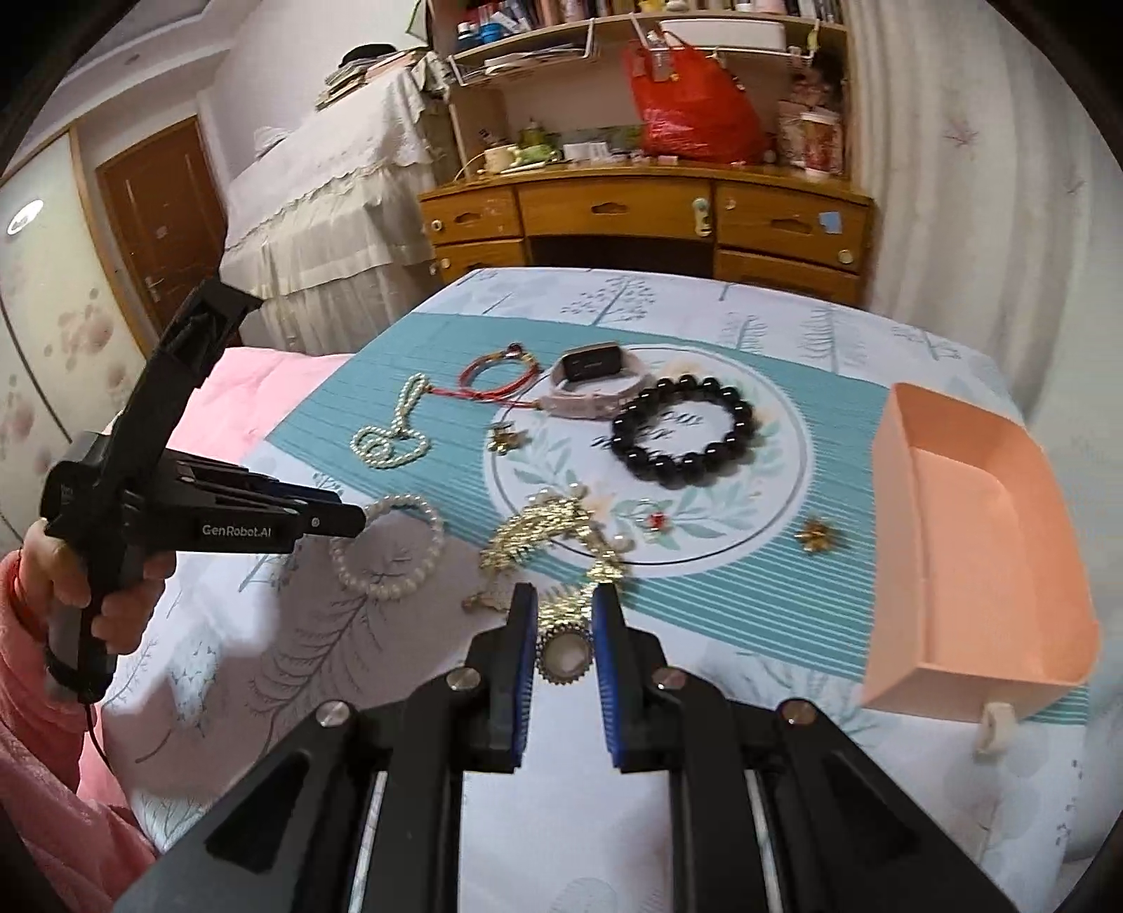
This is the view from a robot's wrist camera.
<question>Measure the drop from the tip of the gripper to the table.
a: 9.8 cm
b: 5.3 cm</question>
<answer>b</answer>
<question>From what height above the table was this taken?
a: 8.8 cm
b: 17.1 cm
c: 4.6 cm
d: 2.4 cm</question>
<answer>b</answer>
